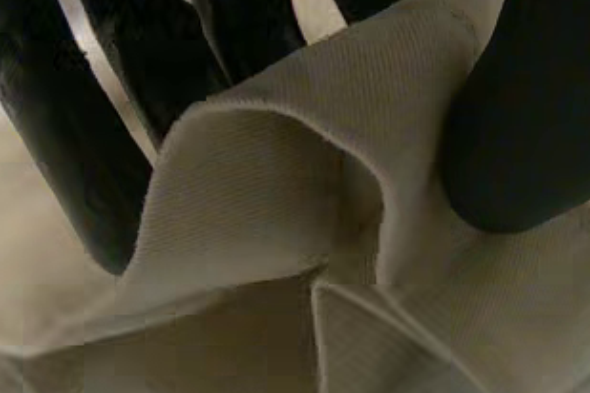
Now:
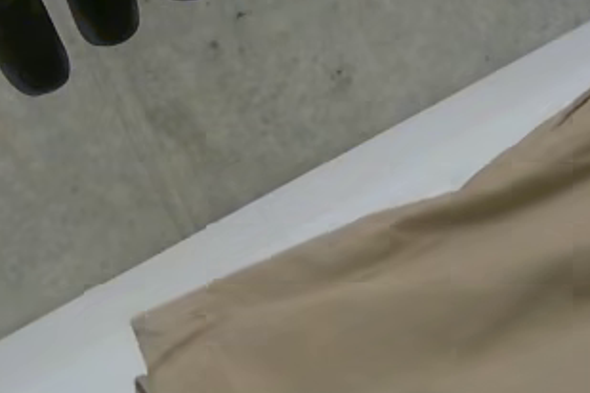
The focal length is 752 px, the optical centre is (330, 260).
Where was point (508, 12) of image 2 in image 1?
out of view
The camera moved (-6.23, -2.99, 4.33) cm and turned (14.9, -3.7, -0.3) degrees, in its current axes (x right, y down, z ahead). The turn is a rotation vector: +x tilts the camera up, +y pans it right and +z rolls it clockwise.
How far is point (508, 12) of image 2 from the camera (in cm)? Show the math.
In image 1: out of view, so can't triangulate
Depth ~ 86.5 cm
